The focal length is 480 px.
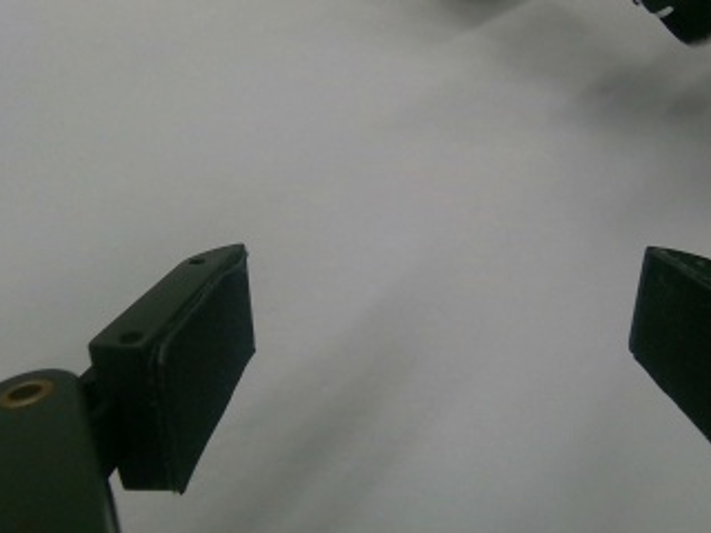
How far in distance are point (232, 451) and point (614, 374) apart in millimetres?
135

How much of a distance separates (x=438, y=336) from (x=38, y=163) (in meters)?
0.165

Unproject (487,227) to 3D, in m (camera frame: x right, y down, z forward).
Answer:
(0.057, -0.017, 0.203)

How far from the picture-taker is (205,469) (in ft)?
0.454

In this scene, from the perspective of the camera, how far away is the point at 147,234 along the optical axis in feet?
0.590

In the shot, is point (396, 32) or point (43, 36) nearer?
point (43, 36)

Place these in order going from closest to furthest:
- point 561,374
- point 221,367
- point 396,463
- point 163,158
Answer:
point 221,367 → point 396,463 → point 561,374 → point 163,158

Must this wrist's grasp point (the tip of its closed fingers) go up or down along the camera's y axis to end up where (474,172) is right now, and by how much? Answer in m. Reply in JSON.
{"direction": "up", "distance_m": 0.050}

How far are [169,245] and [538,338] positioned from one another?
139mm

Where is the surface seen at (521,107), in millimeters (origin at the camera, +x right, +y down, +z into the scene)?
(90, -86, 253)

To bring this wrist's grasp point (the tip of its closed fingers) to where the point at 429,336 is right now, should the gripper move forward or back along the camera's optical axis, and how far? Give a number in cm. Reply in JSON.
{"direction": "forward", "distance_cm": 5.9}

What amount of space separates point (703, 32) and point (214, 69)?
9.37 inches

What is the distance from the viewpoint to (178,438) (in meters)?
0.072

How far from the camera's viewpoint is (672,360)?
8.6 cm

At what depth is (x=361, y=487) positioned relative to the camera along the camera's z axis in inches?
5.52

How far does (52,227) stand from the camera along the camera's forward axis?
0.176m

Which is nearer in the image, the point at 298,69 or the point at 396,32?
the point at 298,69

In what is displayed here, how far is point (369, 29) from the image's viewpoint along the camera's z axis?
0.274 m

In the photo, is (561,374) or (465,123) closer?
(561,374)

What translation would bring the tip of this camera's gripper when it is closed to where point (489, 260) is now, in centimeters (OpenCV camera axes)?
(3.6, -0.9, 8.1)

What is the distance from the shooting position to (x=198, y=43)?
246mm

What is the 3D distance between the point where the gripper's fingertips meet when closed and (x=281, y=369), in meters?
0.068

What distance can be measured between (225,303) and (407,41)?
23.4 cm

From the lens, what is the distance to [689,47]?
0.315 m

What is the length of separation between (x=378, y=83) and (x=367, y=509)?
0.198m

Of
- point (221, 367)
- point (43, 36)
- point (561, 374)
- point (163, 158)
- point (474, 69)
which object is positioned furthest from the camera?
point (474, 69)

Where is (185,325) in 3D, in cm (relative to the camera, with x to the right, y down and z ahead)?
(-2.5, 0.9, 7.4)
